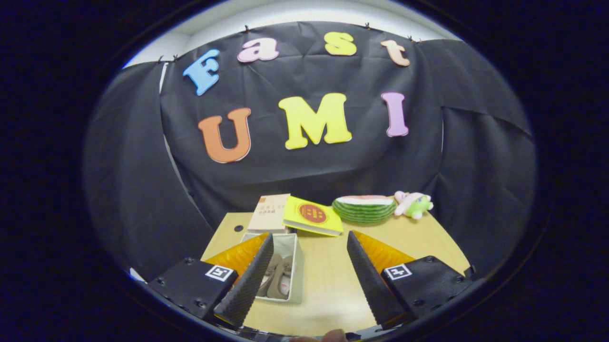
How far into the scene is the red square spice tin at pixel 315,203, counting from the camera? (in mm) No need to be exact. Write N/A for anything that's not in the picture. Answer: N/A
